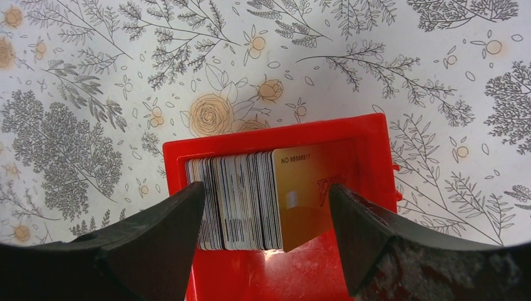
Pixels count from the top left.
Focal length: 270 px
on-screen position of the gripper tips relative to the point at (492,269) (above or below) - above
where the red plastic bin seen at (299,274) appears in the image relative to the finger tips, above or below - below
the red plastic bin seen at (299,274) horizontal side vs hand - right
